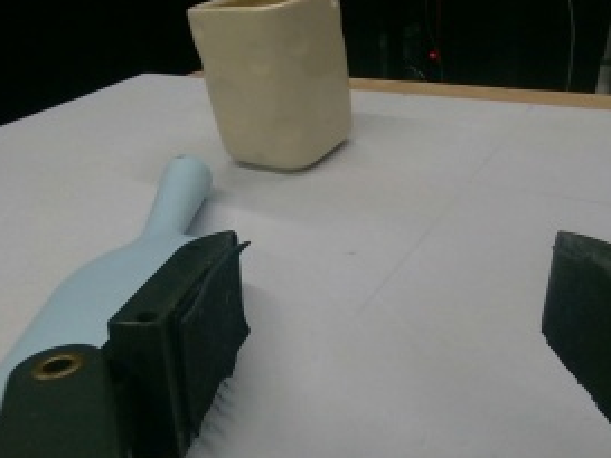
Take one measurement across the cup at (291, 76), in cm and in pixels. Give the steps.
Actual size ≈ 9.3 cm
Endpoints: (208, 87), (346, 70)
Apparent size = √((346 − 208)² + (87 − 70)²) = 139 px
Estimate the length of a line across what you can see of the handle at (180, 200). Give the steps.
Actual size ≈ 2.4 cm
Endpoints: (157, 192), (199, 207)
Apparent size = √((199 − 157)² + (207 − 192)²) = 45 px
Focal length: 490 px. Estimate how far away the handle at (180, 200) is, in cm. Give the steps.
Distance from the camera = focal length × actual size ÷ apparent size = 490 × 2.4 ÷ 45 = 26.1 cm
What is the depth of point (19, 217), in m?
0.327
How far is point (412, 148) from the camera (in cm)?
35.2
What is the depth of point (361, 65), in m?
1.785
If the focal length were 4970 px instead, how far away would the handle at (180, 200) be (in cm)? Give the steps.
Distance from the camera = focal length × actual size ÷ apparent size = 4970 × 2.4 ÷ 45 = 265.1 cm
